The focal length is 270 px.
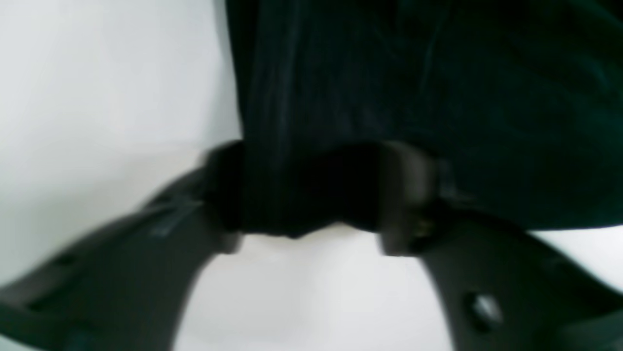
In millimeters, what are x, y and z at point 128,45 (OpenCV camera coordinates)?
(-86, -61, 119)

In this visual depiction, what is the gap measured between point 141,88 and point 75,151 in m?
0.041

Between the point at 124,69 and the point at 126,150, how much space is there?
3.7 cm

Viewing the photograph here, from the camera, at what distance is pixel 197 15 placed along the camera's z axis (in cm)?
12.1

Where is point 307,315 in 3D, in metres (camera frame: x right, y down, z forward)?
(-0.004, 0.060, 0.115)

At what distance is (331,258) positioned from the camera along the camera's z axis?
0.377 ft

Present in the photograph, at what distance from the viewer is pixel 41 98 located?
0.121 m

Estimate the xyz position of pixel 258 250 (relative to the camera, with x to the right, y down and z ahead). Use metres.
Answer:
(-0.025, 0.031, 0.114)

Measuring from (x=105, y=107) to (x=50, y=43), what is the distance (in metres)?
0.044

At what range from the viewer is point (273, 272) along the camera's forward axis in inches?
4.55

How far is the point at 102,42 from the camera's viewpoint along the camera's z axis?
12.0 cm

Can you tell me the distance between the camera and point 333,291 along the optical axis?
4.53 inches

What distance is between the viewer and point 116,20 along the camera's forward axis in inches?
4.80

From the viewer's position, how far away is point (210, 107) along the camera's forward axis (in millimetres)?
117

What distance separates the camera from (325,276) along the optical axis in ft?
0.378

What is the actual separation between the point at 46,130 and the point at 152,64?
0.192 feet

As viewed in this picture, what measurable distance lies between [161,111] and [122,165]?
30mm

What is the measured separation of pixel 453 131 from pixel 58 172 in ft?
0.601
